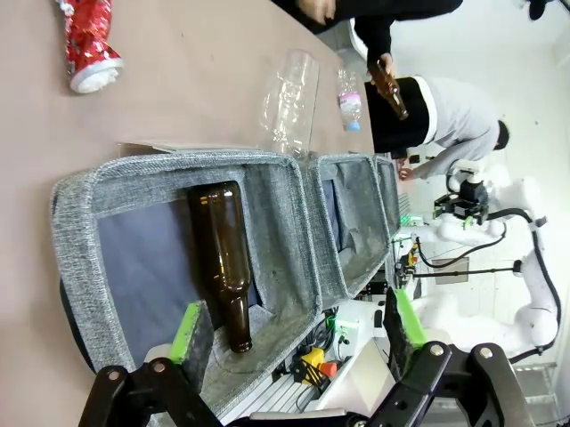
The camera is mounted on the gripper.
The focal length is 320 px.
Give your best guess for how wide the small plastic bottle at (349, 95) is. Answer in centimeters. approx. 5.6 cm
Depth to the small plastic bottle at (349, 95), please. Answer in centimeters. approx. 79.1 cm
